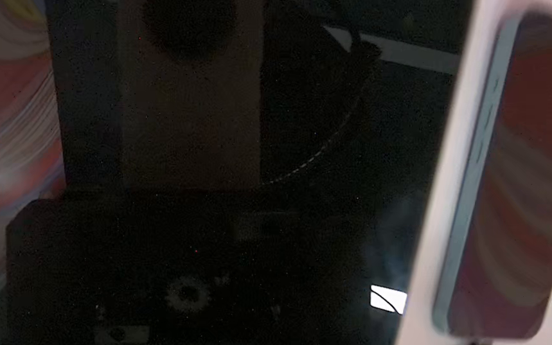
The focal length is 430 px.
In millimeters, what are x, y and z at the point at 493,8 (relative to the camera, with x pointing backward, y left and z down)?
(-233, -93, -66)

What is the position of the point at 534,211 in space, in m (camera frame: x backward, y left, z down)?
(-0.248, -0.124, 0.021)

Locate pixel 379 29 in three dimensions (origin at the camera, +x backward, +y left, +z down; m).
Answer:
(-0.065, -0.013, -0.017)

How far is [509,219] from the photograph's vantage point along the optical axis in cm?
24.0

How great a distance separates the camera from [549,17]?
0.784ft

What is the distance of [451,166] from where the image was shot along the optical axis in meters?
0.23

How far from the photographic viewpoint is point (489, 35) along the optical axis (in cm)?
23.3

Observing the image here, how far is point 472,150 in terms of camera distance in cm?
23.4

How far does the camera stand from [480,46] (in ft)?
0.76

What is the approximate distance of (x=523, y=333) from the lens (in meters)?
0.25

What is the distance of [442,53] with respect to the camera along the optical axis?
0.07m

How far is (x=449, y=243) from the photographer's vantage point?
0.23m
